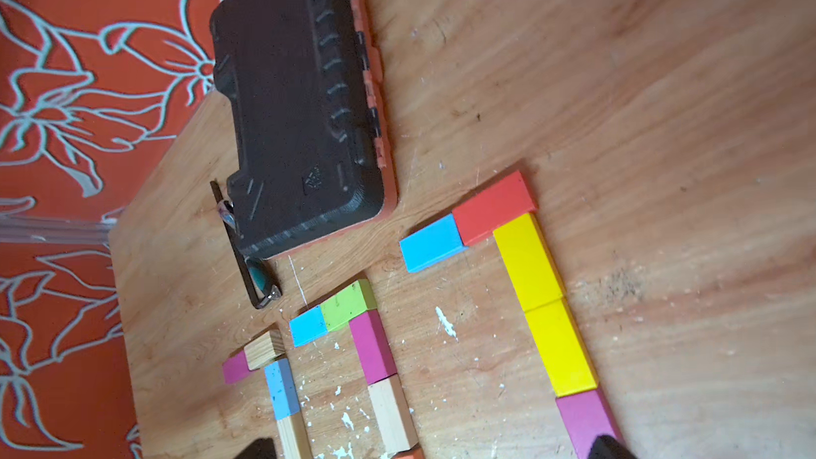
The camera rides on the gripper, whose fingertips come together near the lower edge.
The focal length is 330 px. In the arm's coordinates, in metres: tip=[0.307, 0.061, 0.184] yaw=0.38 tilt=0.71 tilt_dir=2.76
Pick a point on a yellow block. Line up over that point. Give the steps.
Yellow block: pixel (551, 323)
Going straight down, the gripper lands at: (558, 348)
Gap right in the image ≈ -0.005 m
Gap up in the image ≈ 0.015 m
Image right, in the arm's axes = (cos(yaw), sin(yaw)) = (cos(0.38), sin(0.38)) = (0.929, 0.371)
Image up, in the arm's axes = (-sin(yaw), cos(yaw)) = (-0.371, 0.929)
Move = gap right × image right + gap up × image up = -0.005 × (0.929, 0.371) + 0.015 × (-0.371, 0.929) = (-0.010, 0.012) m
Target = tip + move = (0.307, 0.061) + (-0.010, 0.012) = (0.297, 0.073) m
Distance to move = √((-0.010)² + 0.012²) = 0.016 m
Already lined up (within 0.02 m)? 0.016 < 0.02, so yes
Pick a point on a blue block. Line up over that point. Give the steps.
Blue block: pixel (436, 243)
Going straight down, the gripper lands at: (558, 348)
Gap right in the image ≈ -0.098 m
Gap up in the image ≈ 0.070 m
Image right, in the arm's axes = (cos(yaw), sin(yaw)) = (cos(0.38), sin(0.38)) = (0.929, 0.371)
Image up, in the arm's axes = (-sin(yaw), cos(yaw)) = (-0.371, 0.929)
Move = gap right × image right + gap up × image up = -0.098 × (0.929, 0.371) + 0.070 × (-0.371, 0.929) = (-0.117, 0.029) m
Target = tip + move = (0.307, 0.061) + (-0.117, 0.029) = (0.190, 0.090) m
Distance to move = √((-0.117)² + 0.029²) = 0.121 m
Already lined up (within 0.02 m)? 0.121 ≥ 0.02, so no
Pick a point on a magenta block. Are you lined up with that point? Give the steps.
Magenta block: pixel (367, 327)
Going straight down, the gripper lands at: (558, 348)
Gap right in the image ≈ -0.177 m
Gap up in the image ≈ -0.003 m
Image right, in the arm's axes = (cos(yaw), sin(yaw)) = (cos(0.38), sin(0.38)) = (0.929, 0.371)
Image up, in the arm's axes = (-sin(yaw), cos(yaw)) = (-0.371, 0.929)
Move = gap right × image right + gap up × image up = -0.177 × (0.929, 0.371) + (-0.003) × (-0.371, 0.929) = (-0.163, -0.068) m
Target = tip + move = (0.307, 0.061) + (-0.163, -0.068) = (0.144, -0.007) m
Distance to move = √((-0.163)² + (-0.068)²) = 0.177 m
Lined up (within 0.02 m)? 0.177 ≥ 0.02, so no
